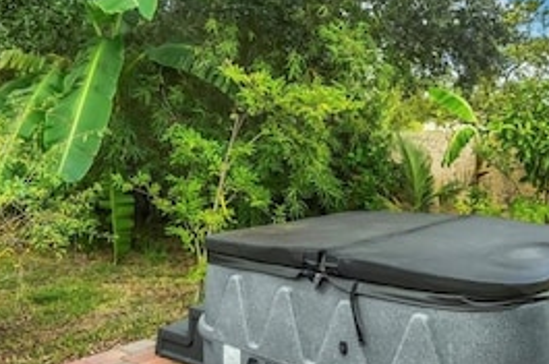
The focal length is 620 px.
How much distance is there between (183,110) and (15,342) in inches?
126

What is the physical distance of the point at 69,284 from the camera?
6.08 metres

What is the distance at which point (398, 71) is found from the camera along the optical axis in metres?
7.21

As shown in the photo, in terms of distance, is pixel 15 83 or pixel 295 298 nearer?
pixel 295 298

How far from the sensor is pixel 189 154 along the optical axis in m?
4.90

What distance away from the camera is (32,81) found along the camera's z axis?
7.16 m

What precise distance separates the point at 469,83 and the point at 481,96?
74 cm

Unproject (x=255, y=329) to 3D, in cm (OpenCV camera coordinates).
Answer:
(-7, 68, 299)

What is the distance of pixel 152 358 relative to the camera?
4074 millimetres

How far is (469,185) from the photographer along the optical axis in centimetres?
680

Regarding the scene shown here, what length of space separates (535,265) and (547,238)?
0.65 m

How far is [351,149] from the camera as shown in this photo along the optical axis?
22.3ft

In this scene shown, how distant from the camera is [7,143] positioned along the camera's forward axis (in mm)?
3986

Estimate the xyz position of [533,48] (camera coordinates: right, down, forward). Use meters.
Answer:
(3.98, -2.06, 9.00)

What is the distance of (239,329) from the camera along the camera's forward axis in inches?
121

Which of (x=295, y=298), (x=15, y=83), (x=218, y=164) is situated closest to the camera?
(x=295, y=298)

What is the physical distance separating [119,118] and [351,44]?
2705mm

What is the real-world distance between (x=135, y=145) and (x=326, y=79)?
215 centimetres

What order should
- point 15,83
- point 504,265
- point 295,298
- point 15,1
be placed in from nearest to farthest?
point 504,265, point 295,298, point 15,1, point 15,83

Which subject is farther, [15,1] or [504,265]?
[15,1]

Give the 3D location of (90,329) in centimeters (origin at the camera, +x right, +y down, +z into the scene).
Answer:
(-126, 103, 471)

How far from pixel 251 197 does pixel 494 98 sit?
279 cm
